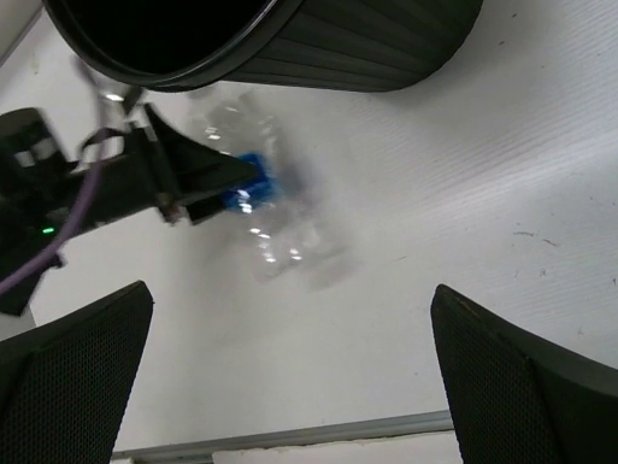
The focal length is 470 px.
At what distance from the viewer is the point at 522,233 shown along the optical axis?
40.5cm

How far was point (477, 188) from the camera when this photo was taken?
1.380ft

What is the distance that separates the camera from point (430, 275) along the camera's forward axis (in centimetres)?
45.5

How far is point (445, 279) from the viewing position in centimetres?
44.7

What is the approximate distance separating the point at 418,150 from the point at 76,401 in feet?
1.29

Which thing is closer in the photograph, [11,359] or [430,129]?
[11,359]

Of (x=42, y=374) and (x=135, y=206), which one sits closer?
(x=42, y=374)

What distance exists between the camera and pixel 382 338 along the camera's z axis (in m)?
0.49

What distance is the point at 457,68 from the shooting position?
416 millimetres

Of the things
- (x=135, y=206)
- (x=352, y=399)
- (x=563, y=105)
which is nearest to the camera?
(x=563, y=105)

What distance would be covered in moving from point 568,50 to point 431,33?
0.12m

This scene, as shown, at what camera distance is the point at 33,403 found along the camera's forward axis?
0.09 metres

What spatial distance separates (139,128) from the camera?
432 millimetres

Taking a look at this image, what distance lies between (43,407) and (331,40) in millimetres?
223

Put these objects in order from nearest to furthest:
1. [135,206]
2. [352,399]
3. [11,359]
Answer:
[11,359]
[135,206]
[352,399]

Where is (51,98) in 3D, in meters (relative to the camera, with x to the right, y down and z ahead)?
(-0.414, -0.215, 0.755)

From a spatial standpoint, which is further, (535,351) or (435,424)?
(435,424)

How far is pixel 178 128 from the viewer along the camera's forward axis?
2.005ft

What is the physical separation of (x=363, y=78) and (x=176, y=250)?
1.295ft

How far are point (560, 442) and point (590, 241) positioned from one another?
36.2cm

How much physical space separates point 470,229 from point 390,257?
0.09m

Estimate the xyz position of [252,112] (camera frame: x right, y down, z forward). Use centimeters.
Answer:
(-6.5, -13.7, 54.4)

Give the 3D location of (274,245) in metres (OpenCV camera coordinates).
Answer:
(-0.041, 0.015, 0.554)
